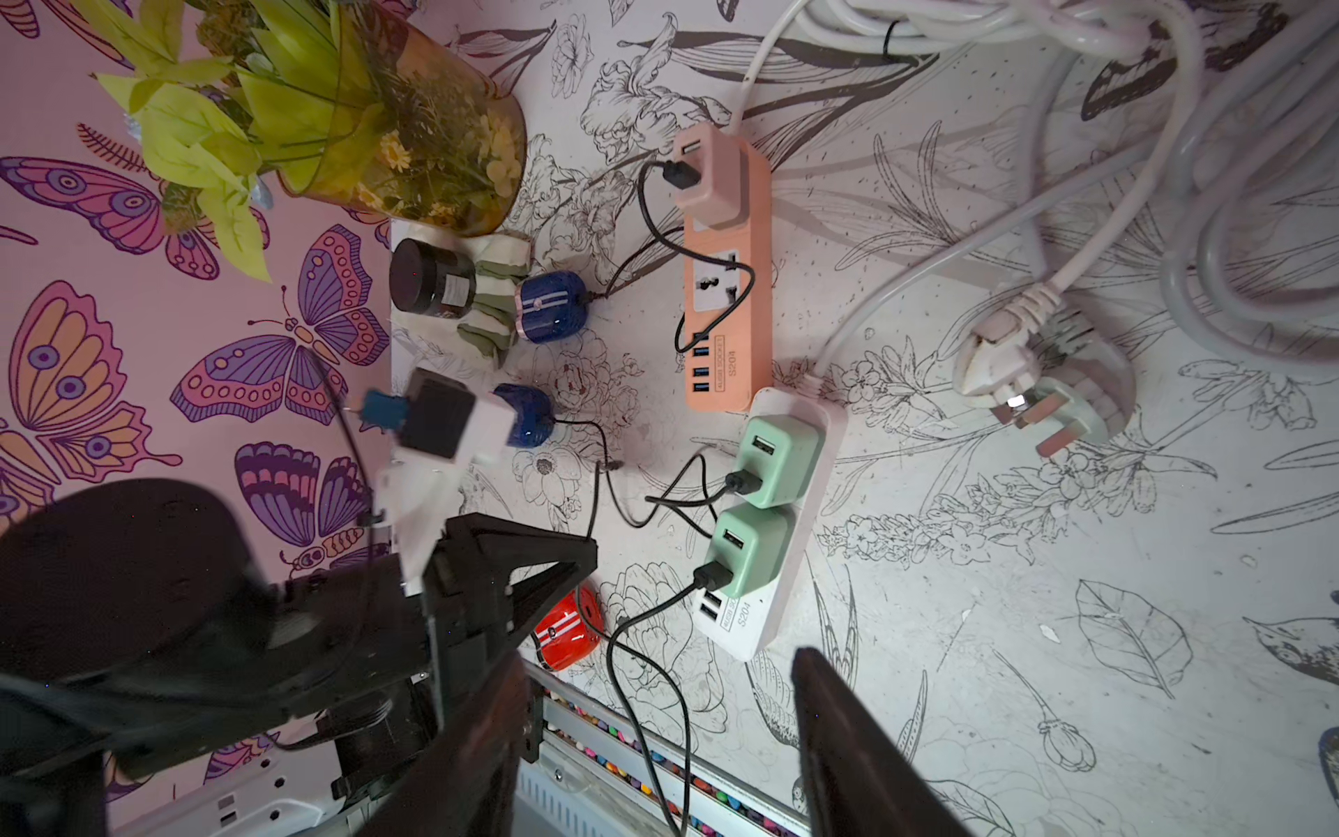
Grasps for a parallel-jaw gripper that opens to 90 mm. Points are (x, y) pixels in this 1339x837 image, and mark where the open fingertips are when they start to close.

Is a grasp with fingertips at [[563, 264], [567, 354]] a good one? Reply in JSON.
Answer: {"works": true}

